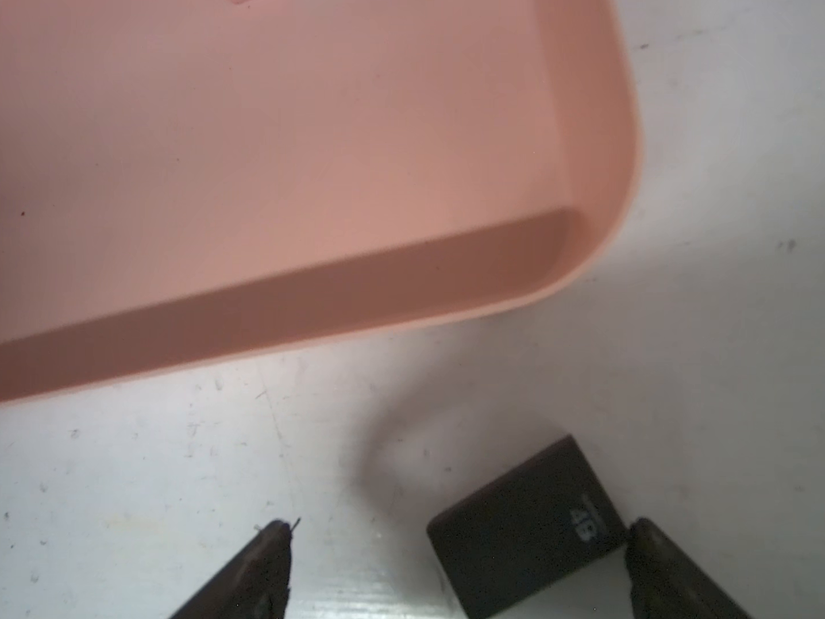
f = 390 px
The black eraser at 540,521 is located 20 mm from the end effector's fingertips.
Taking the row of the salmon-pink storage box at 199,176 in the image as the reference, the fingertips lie below it.
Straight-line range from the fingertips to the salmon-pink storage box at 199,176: 138 mm.
